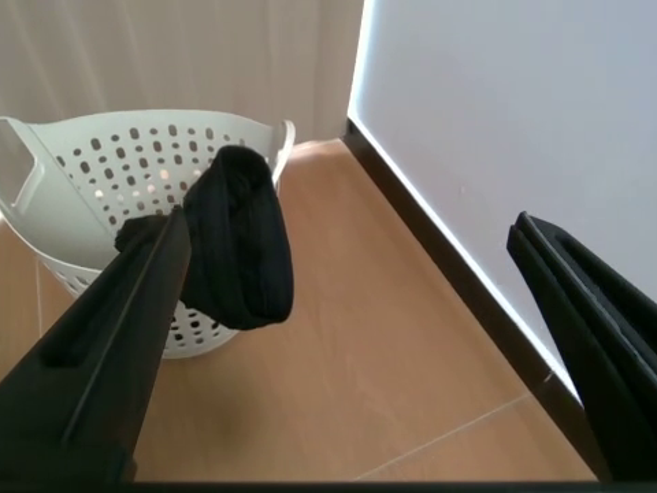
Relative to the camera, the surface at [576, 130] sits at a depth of 26 inches.
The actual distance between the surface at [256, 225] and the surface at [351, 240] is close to 20 inches.
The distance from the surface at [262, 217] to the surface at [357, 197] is 25 inches.
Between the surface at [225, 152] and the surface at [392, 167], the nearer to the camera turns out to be the surface at [225, 152].
